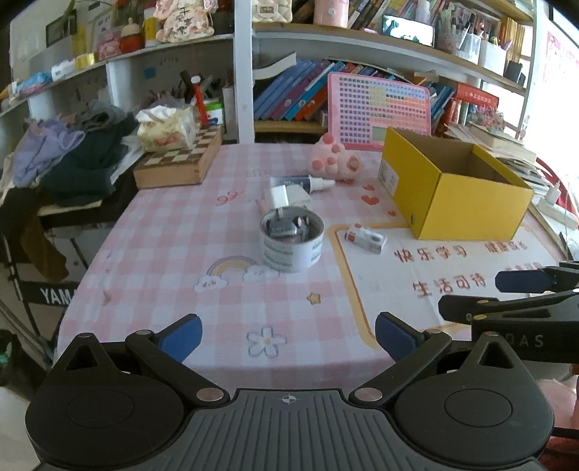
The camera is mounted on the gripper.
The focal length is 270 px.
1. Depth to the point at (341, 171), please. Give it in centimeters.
48.8 centimeters
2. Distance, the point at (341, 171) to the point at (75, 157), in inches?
23.0 inches
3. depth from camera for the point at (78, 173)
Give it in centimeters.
42.2 centimeters
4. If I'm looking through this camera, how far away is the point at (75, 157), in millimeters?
437 millimeters
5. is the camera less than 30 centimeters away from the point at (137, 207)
no
